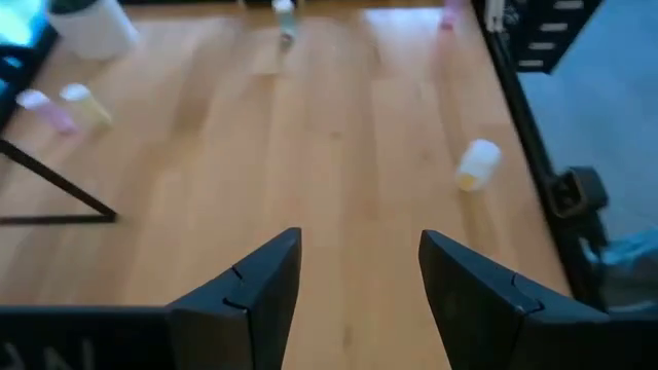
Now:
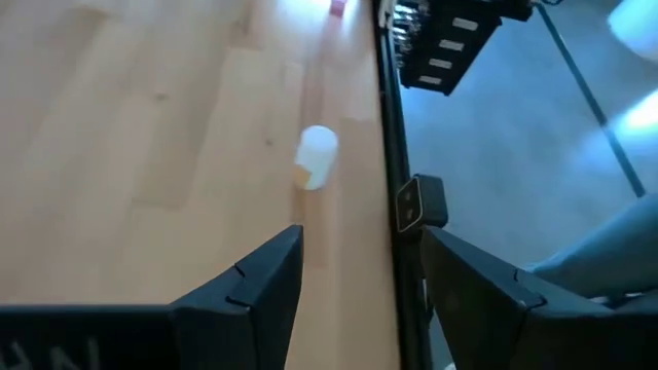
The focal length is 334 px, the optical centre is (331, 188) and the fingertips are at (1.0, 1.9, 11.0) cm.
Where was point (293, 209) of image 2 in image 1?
[462, 209]
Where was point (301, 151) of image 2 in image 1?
[466, 162]
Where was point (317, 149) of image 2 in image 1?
[483, 158]
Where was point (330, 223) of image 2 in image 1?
[495, 216]
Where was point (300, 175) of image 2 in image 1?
[464, 181]
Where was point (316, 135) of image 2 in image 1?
[481, 149]
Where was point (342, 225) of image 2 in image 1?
[505, 217]
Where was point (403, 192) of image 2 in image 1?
[557, 183]
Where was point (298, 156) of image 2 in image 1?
[462, 166]
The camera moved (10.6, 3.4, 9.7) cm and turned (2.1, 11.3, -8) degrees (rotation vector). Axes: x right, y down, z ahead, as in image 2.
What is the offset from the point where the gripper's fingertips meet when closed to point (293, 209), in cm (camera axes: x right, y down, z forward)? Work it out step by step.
Match in image 1: (462, 209)
Lens distortion: small
With the camera's turn undone = (462, 209) rotated by (-2.1, -11.3, 8) degrees = (386, 233)
Parallax in x = 386 − 293 = 93 px
Pixels from centre = 386 − 331 = 55 px
Depth = (focal length × move right − pixels from centre × move ahead) / parallax = (334 × 10.6 − 55 × 9.7) / 93 = (3540.4 − 533.5) / 93 = 3006.9 / 93 = 32.3 cm
Right of the camera = (x − centre x) × depth / focal length = (293 − 331) × 32.3 / 334 = -3.7 cm
Down from the camera = (y − centre y) × depth / focal length = (209 − 188) × 32.3 / 334 = 2.0 cm
Offset = (right, down, depth) − fingertips = (-3.7, 2.0, 32.3) − (1.0, 1.9, 11.0) = (-4.7, 0.1, 21.3) cm
Would the fingertips close on that exact spot? no
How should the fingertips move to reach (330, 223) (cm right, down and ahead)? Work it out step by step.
Match in image 1: (495, 216)
Lens distortion: small
With the camera's turn undone = (495, 216) rotated by (-2.1, -11.3, 8) degrees = (415, 243)
Parallax in x = 415 − 330 = 85 px
Pixels from centre = 415 − 331 = 84 px
Depth = (focal length × move right − pixels from centre × move ahead) / parallax = (334 × 10.6 − 84 × 9.7) / 85 = (3540.4 − 814.8) / 85 = 2725.6 / 85 = 32.1 cm
Right of the camera = (x − centre x) × depth / focal length = (330 − 331) × 32.1 / 334 = -0.1 cm
Down from the camera = (y − centre y) × depth / focal length = (223 − 188) × 32.1 / 334 = 3.4 cm
Offset = (right, down, depth) − fingertips = (-0.1, 3.4, 32.1) − (1.0, 1.9, 11.0) = (-1.1, 1.5, 21.1) cm
Would the fingertips close on that exact spot? no
